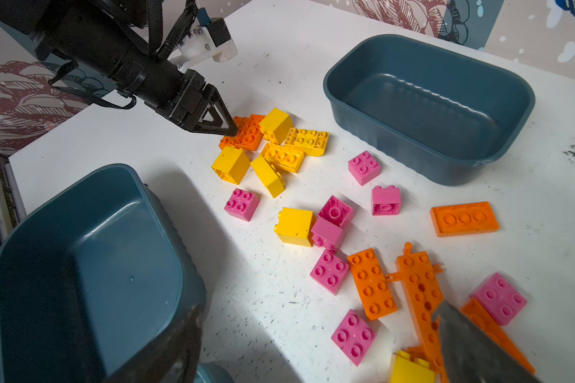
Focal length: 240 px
Q1. In the picture, does the path from the pink brick at (330, 270) to the pink square lego at (354, 337) go down or up?
A: up B: down
A1. B

Q2. Check this for me: is the pink brick at (330, 270) wider than 5.5 centimeters?
A: Yes B: No
A2. B

Q3. From the square yellow brick at (232, 163), in which camera directions and by how much does the orange brick at (462, 219) lie? Left/right, up/down, forward/back please.
A: right: 29 centimeters / up: 6 centimeters / back: 6 centimeters B: left: 29 centimeters / down: 6 centimeters / back: 6 centimeters C: left: 29 centimeters / up: 6 centimeters / back: 6 centimeters D: right: 29 centimeters / down: 6 centimeters / back: 6 centimeters
A3. D

